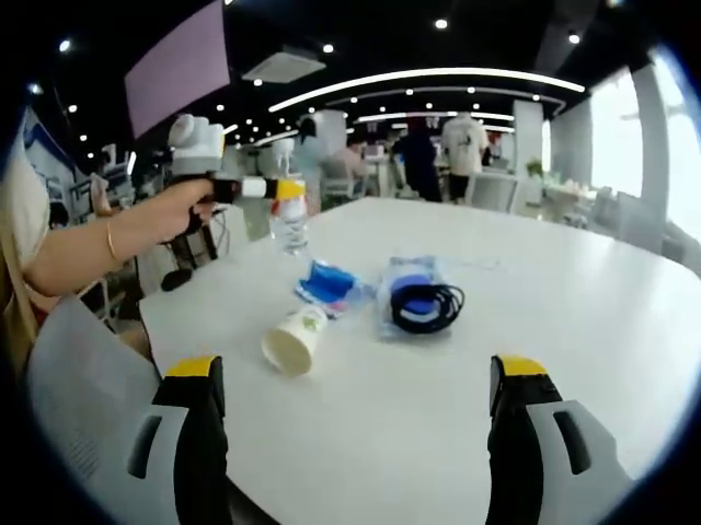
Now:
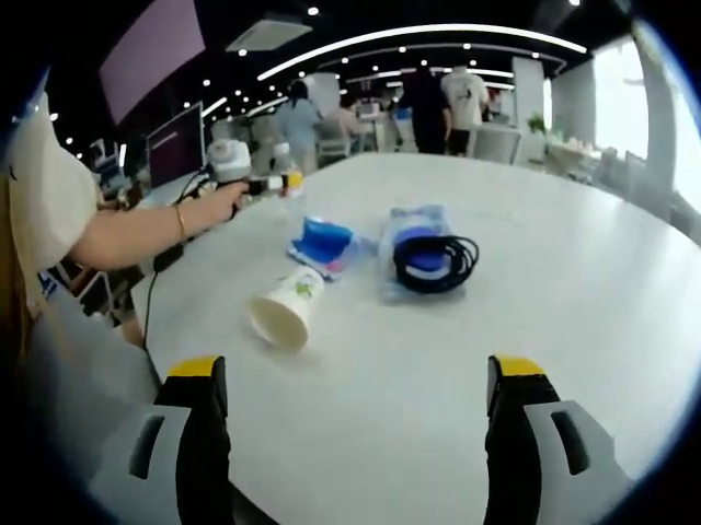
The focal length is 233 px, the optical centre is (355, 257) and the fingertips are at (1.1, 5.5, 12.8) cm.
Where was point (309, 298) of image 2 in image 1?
[314, 331]
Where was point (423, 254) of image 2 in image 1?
[416, 299]
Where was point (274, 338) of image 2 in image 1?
[280, 363]
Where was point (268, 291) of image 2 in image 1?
[277, 323]
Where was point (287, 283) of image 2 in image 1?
[295, 317]
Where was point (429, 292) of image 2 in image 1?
[420, 332]
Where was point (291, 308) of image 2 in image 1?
[298, 338]
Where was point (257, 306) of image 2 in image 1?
[267, 335]
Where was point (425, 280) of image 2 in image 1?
[416, 322]
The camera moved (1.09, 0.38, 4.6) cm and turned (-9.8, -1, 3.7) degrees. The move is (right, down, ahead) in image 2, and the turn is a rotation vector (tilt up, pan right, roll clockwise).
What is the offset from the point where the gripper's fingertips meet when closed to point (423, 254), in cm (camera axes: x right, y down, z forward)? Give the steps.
Same point in image 1: (416, 299)
Lens distortion: small
Corrected for the turn = (416, 299) rotated by (9.8, 1, -3.7) degrees = (421, 255)
Parallax in x = 421 − 423 = -2 px, too small to triangulate
Estimated depth ≈ 32.0 cm
Right of the camera ≈ 9.7 cm
Down from the camera ≈ -0.5 cm
From the fingertips = (right, down, depth) − fingertips = (9.7, -0.5, 32.0) − (1.1, 5.5, 12.8) = (8.6, -6.0, 19.2) cm
Between the fingers? no
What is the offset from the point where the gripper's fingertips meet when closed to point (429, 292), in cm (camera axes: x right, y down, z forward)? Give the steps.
Same point in image 1: (420, 332)
Lens distortion: small
Corrected for the turn = (420, 332) rotated by (9.8, 1, -3.7) degrees = (425, 286)
Parallax in y = 286 − 292 = -6 px, too small to triangulate
Estimated depth ≈ 25.4 cm
Right of the camera ≈ 8.5 cm
Down from the camera ≈ 4.0 cm
From the fingertips = (right, down, depth) − fingertips = (8.5, 4.0, 25.4) − (1.1, 5.5, 12.8) = (7.4, -1.5, 12.6) cm
Between the fingers? no
